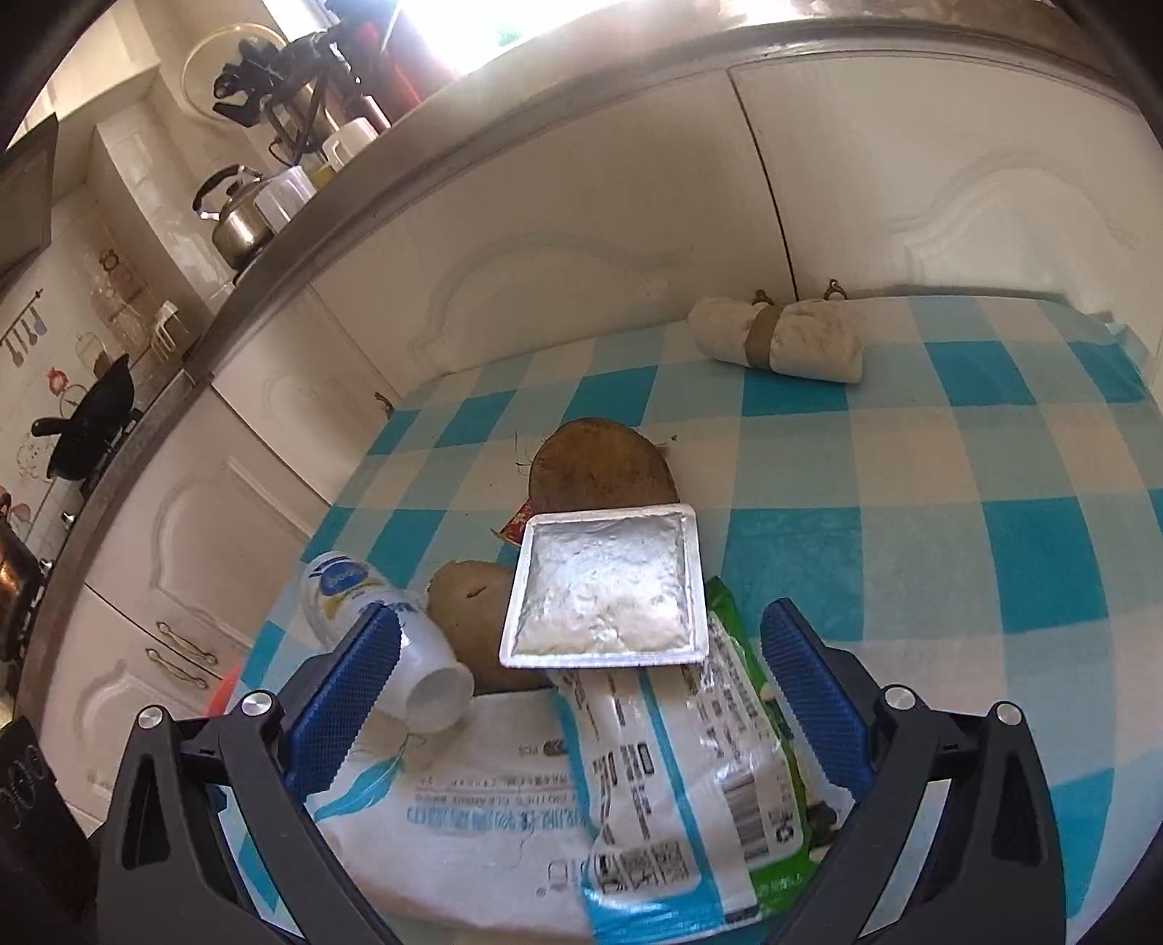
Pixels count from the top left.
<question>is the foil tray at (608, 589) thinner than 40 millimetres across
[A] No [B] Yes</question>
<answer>[A]</answer>
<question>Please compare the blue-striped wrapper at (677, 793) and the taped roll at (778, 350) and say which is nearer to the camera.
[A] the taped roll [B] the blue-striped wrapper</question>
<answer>[B]</answer>
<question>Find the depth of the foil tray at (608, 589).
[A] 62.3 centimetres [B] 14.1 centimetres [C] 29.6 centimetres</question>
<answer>[B]</answer>
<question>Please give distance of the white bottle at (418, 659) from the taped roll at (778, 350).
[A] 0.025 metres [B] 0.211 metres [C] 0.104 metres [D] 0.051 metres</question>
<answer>[B]</answer>
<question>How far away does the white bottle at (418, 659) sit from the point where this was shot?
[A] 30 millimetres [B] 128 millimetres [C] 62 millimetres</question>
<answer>[B]</answer>
